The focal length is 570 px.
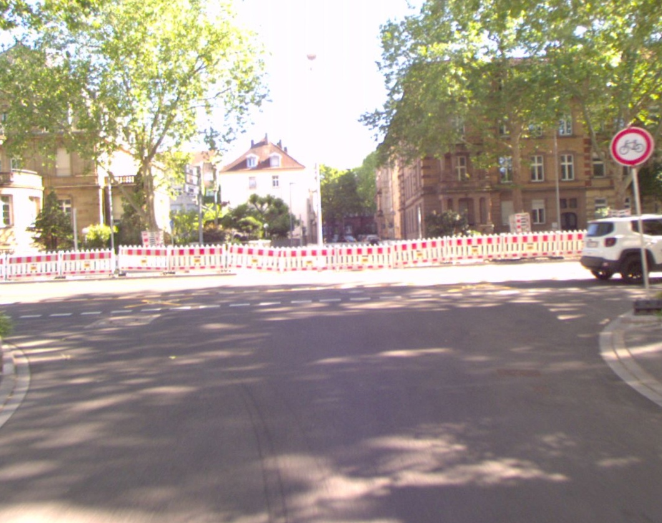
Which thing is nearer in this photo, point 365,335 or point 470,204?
point 365,335

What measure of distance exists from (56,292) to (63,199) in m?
24.2

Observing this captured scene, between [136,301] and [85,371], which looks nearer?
[85,371]

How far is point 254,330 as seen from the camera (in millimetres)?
10323

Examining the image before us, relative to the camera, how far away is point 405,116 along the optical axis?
34.5 meters

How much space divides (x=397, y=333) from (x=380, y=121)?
3234 centimetres

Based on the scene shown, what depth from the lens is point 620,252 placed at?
1370cm

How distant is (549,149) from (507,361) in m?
36.7

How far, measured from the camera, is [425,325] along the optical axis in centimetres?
994

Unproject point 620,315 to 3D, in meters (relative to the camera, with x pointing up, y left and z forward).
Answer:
(-0.97, -5.29, 10.35)

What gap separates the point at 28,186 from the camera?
42847mm

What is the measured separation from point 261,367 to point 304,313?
4.61 m

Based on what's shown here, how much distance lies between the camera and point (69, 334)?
11.1m

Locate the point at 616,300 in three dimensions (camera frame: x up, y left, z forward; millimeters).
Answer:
(-816, -5992, 11879)

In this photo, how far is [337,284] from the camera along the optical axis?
17904mm

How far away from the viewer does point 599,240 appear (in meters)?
13.8

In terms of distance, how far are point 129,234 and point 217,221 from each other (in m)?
6.58

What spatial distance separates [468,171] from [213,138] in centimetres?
2040

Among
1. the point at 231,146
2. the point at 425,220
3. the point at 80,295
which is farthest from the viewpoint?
the point at 425,220

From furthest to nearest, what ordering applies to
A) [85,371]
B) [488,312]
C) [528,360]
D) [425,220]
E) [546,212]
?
[546,212]
[425,220]
[488,312]
[85,371]
[528,360]

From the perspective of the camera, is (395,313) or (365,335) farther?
(395,313)

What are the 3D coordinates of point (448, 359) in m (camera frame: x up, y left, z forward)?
(-1.27, -1.55, 7.49)

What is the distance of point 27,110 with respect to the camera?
1216 inches
